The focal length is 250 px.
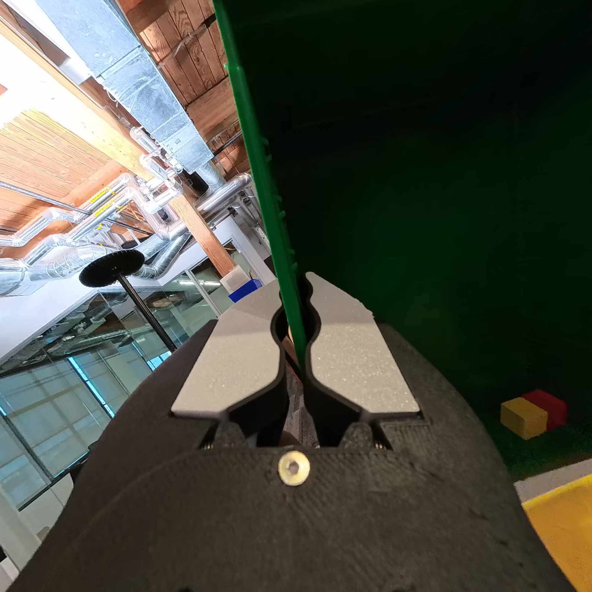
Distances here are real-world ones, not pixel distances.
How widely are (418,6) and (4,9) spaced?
2608 mm

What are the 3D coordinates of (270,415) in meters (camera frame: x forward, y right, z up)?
(0.072, -0.007, -0.035)

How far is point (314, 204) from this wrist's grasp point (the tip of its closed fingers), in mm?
61

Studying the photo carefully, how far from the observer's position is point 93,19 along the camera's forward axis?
3.753 feet

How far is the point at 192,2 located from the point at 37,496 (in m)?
6.297

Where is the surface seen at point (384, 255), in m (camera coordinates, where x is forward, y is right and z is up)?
(0.181, 0.064, 0.029)

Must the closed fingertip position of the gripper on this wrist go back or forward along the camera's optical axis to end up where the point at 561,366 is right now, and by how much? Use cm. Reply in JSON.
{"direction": "forward", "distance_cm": 3.6}

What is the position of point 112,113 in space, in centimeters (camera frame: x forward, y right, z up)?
(212.3, -157.0, 155.9)

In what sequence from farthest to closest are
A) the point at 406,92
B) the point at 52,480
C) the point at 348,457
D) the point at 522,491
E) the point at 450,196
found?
the point at 52,480
the point at 522,491
the point at 450,196
the point at 406,92
the point at 348,457

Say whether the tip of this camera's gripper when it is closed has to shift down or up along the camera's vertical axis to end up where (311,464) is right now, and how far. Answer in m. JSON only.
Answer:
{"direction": "down", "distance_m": 0.044}

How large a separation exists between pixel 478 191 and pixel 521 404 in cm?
16.3

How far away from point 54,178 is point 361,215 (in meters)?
3.717

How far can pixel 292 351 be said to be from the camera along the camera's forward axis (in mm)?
2748

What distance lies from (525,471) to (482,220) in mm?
177

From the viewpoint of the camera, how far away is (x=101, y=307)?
4247 millimetres

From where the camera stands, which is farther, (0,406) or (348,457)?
(0,406)

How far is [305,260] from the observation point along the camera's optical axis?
7.04 inches

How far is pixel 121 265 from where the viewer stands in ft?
5.669

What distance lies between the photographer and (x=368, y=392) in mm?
68

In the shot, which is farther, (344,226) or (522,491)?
(522,491)

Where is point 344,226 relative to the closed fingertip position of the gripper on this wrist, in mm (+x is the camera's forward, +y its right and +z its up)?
(32, 34, 39)

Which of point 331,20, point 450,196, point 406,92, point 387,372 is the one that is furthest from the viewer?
point 450,196

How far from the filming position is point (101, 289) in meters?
2.965

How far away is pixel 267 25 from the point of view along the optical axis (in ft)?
0.312

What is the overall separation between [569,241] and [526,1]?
12.9 cm

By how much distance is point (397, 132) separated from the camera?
163 millimetres

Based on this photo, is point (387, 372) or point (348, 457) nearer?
point (348, 457)
